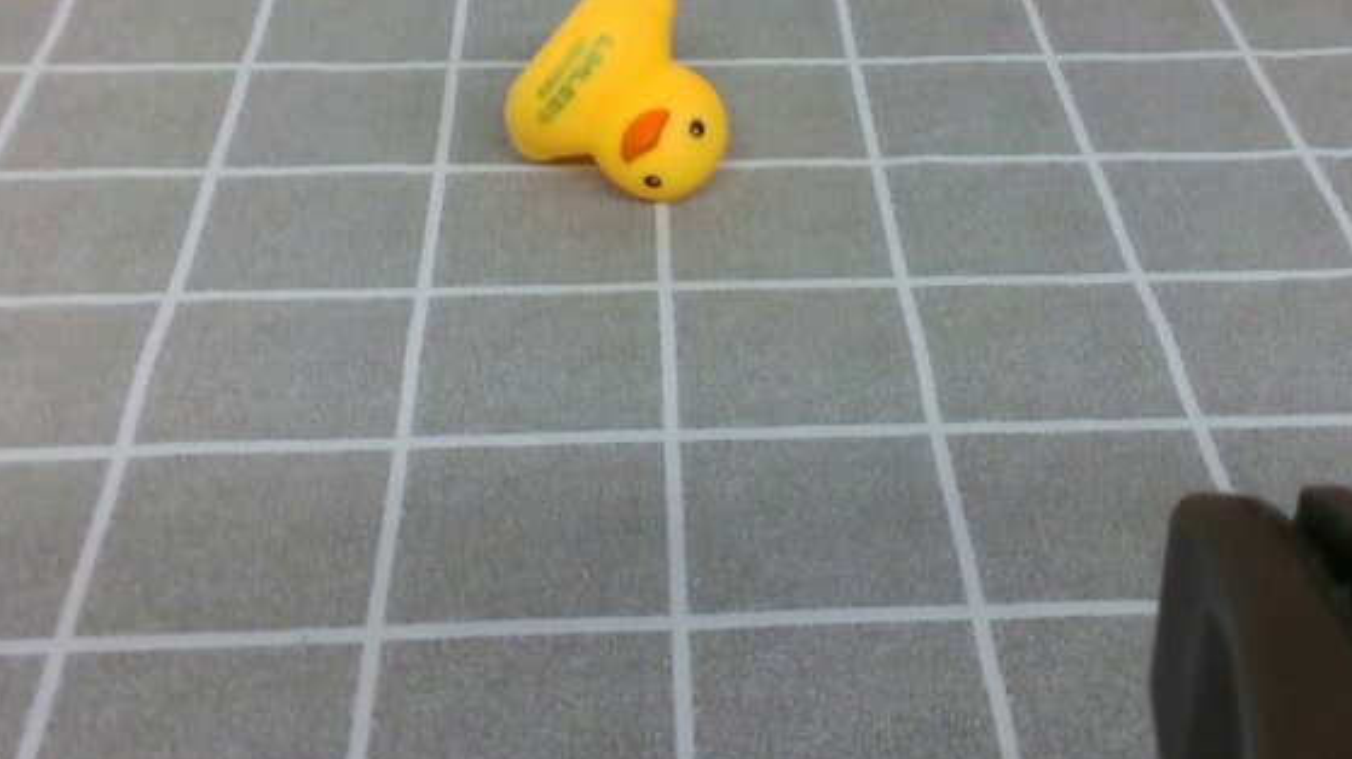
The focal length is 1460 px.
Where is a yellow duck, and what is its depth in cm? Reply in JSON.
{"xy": [605, 95], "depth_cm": 30.8}
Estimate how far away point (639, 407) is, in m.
0.277
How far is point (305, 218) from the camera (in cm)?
31.5
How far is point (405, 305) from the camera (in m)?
0.296
